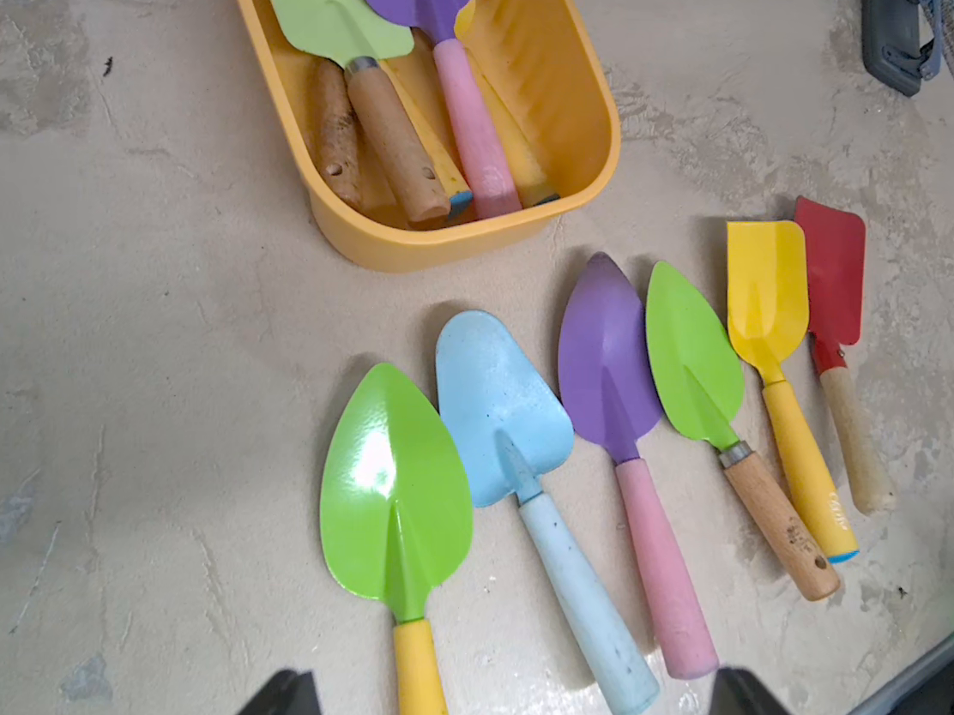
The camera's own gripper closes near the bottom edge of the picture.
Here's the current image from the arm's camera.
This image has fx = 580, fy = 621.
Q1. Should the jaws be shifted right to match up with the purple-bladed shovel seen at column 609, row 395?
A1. yes

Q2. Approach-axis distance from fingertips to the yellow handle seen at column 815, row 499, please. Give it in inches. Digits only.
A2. 8.0

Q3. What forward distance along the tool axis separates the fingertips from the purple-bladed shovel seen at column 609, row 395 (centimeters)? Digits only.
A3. 22.4

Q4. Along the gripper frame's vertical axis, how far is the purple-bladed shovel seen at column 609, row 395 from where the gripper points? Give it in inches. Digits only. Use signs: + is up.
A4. -2.8

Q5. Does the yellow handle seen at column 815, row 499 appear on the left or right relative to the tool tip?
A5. right

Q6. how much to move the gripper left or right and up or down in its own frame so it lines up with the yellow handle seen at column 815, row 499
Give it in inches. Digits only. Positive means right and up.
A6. [6.8, -4.9]

